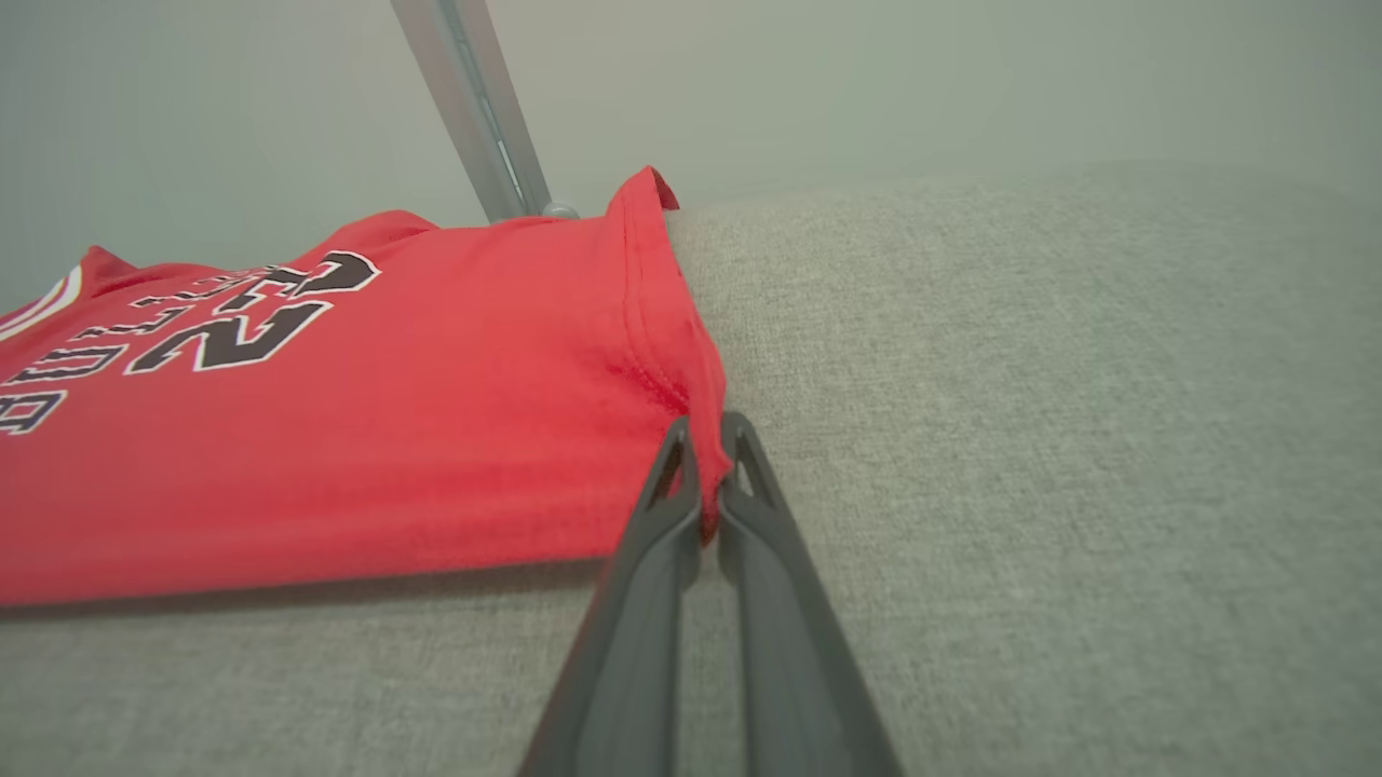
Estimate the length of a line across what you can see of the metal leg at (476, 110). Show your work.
Actual span ≈ 7.4 cm
Edges: (444, 125), (515, 94)
Span in the image = √((515 − 444)² + (125 − 94)²) = 77 px
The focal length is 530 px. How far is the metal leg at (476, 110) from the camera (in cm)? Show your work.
Distance from the camera = focal length × actual span ÷ span in the image = 530 × 7.4 ÷ 77 = 50.9 cm
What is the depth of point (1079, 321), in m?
0.155
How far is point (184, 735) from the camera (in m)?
0.099
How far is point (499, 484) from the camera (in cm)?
12.2
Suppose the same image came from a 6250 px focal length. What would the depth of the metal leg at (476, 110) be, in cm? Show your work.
Distance from the camera = focal length × actual span ÷ span in the image = 6250 × 7.4 ÷ 77 = 600.6 cm
